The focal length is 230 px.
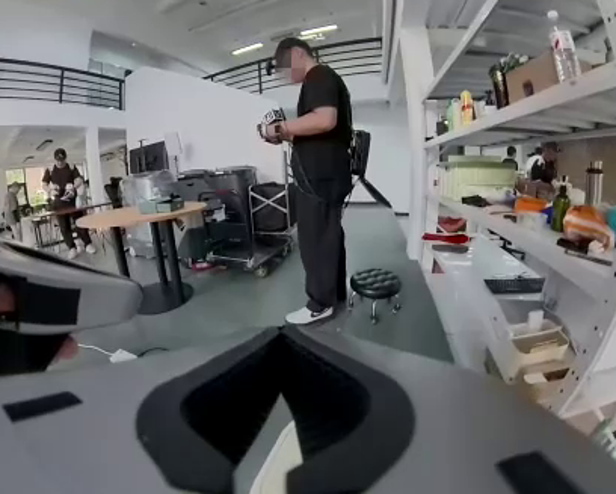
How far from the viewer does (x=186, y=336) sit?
50.16 inches

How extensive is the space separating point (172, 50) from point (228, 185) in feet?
17.882

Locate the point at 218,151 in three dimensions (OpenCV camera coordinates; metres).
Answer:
(-1.444, -1.529, 3.310)

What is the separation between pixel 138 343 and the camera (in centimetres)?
114.7

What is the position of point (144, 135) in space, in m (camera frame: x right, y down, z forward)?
(-3.339, -2.232, 3.625)

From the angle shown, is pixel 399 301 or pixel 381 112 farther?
pixel 381 112

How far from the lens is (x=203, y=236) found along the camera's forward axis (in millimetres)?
2088

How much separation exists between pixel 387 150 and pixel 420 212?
3354 millimetres

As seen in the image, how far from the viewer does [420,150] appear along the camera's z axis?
1.868m

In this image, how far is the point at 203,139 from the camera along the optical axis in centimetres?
332.1

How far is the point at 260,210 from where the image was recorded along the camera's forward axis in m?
2.659

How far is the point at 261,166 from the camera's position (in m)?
3.177

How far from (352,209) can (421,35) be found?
3.626m

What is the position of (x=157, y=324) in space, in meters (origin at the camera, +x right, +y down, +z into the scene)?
(-0.996, 0.552, 1.344)

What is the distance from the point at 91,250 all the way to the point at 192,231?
2168 millimetres

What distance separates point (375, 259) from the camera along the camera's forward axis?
235.0 centimetres

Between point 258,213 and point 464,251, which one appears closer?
point 464,251

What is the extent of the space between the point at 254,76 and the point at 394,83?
3.262m

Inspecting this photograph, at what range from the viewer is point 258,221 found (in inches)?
107.01

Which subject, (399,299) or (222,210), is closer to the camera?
(399,299)

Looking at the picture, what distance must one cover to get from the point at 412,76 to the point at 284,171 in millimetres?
2048

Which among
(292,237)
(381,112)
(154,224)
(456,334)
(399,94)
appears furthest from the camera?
(381,112)

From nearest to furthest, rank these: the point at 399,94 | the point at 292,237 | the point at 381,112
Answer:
the point at 292,237, the point at 399,94, the point at 381,112
